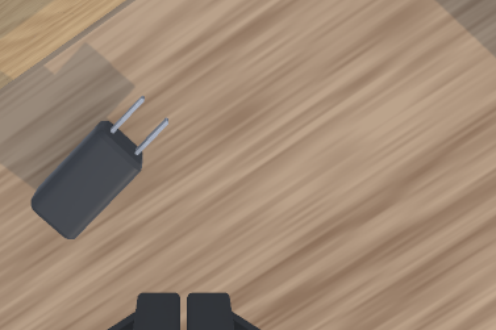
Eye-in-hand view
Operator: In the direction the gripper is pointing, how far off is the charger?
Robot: Close to 15.1 centimetres.
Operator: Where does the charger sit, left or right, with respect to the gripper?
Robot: I'm going with left.
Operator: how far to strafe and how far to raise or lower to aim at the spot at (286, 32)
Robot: Approximately 4.1 centimetres right and 2.7 centimetres up.
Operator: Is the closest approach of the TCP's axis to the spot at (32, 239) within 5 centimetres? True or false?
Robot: False
